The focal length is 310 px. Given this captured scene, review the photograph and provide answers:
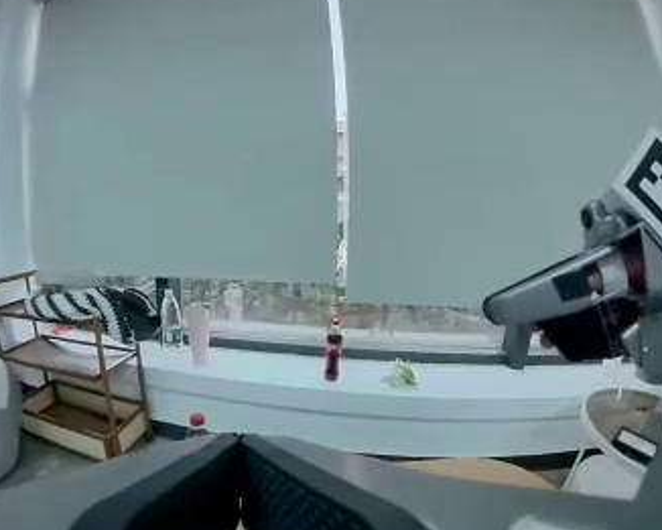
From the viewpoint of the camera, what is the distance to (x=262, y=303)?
1.46m

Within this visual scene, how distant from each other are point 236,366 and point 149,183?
0.94m

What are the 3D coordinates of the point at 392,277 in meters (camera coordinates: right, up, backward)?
(0.251, -0.048, -1.268)

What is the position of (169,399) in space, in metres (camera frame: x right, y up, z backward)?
(-0.687, -0.597, -1.137)

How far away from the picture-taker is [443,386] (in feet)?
3.91

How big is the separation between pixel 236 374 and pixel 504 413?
3.570 feet

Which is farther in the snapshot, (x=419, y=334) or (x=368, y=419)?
(x=419, y=334)

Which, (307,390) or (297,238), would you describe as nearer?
(307,390)

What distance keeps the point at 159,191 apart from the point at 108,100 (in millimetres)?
589

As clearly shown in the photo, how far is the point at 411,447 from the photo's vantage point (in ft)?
3.79

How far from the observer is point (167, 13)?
111.9 cm

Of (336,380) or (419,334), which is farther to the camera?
(419,334)

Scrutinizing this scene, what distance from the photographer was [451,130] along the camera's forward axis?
1.21 meters

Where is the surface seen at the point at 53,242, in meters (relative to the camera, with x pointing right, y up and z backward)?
(-1.510, 0.158, -1.253)

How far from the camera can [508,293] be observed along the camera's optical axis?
232mm

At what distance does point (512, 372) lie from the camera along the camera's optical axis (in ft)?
4.33

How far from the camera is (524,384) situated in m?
1.21

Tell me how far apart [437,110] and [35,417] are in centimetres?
217.4

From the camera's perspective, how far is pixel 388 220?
1244mm

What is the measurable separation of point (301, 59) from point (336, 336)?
112.9cm

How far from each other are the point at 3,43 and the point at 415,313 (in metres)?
2.73
